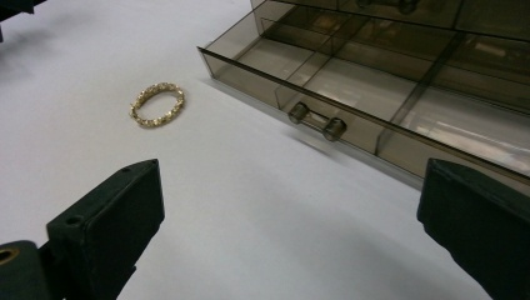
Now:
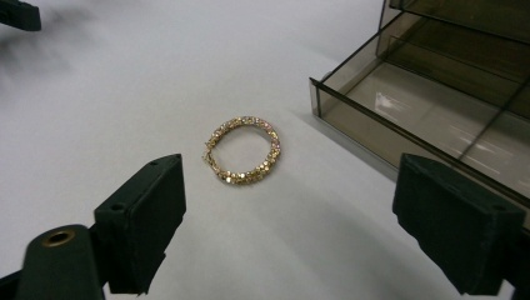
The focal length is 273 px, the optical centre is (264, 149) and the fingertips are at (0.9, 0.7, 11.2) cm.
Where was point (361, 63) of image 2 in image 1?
[240, 36]
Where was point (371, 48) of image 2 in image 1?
[249, 24]
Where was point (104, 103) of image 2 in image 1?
[58, 93]
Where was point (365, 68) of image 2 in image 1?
[250, 43]
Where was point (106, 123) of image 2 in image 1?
[59, 106]
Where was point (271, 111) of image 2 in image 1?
[182, 80]
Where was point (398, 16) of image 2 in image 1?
[264, 3]
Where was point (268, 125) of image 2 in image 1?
[178, 87]
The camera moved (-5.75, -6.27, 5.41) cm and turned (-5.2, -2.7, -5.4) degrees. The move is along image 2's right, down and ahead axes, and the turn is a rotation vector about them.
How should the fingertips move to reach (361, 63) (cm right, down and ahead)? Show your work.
Same point in image 1: (240, 36)
Lens distortion: small
With the camera's turn undone = (240, 36) rotated by (5.2, 2.7, 5.4) degrees = (265, 5)
Disparity in x = 265 - 361 = -96 px
Pixels from centre = 265 - 264 = 1 px
Depth = (focal length · move right - pixels from centre · move ahead) / disparity = (273 · (-5.75) - 1 · 5.41) / (-96) = (-1569.75 - 5.41) / (-96) = -1575.16 / (-96) = 16.4 cm
Right of the camera = (x - centre x) · depth / focal length = (361 - 264) · 16.4 / 273 = 5.8 cm
Down from the camera = (y - centre y) · depth / focal length = (63 - 149) · 16.4 / 273 = -5.2 cm
Offset = (right, down, depth) - fingertips = (5.8, -5.2, 16.4) - (0.9, 0.7, 11.2) = (4.9, -5.9, 5.2) cm
Between the fingers? no
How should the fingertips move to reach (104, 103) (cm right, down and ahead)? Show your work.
Same point in image 1: (58, 93)
Lens distortion: small
With the camera's turn undone = (58, 93) rotated by (5.2, 2.7, 5.4) degrees = (80, 50)
Disparity in y = 50 - 103 = -53 px
Pixels from centre = 50 - 149 = -99 px
Depth = (focal length · move down - pixels from centre · move ahead) / disparity = (273 · (-6.27) - (-99) · 5.41) / (-53) = (-1711.71 - (-535.59)) / (-53) = -1176.12 / (-53) = 22.2 cm
Right of the camera ≈ -13.2 cm
Down from the camera ≈ -3.8 cm
Offset = (right, down, depth) - fingertips = (-13.2, -3.8, 22.2) - (0.9, 0.7, 11.2) = (-14.1, -4.5, 11.0) cm
Between the fingers? no
